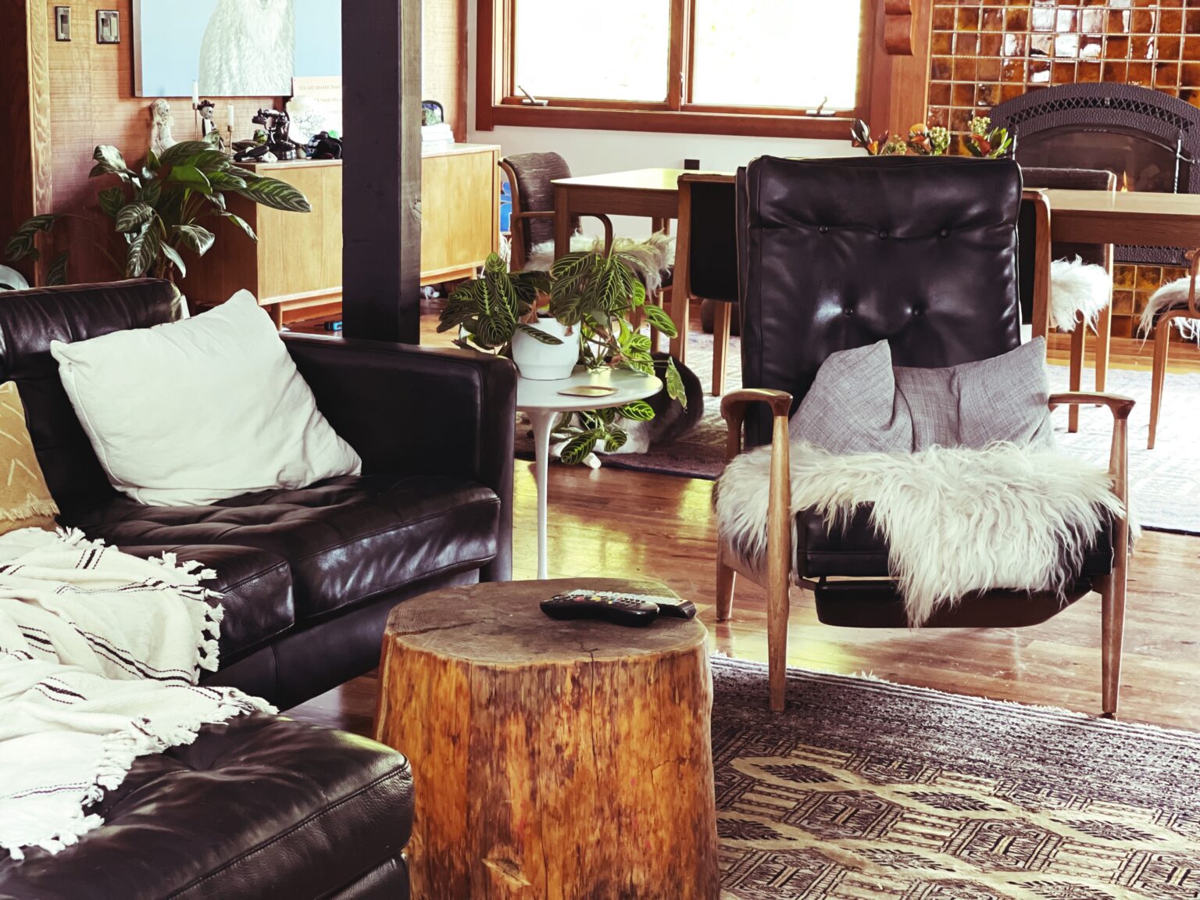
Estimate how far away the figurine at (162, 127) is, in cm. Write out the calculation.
Endpoints: (156, 99), (163, 152)
Real size ≈ 19.6 cm
Size in pixels = √((163 − 156)² + (152 − 99)²) = 53 px
Focal length ≈ 2210 px
Depth = focal length × real size / size in pixels = 2210 × 19.6 / 53 = 817.3 cm
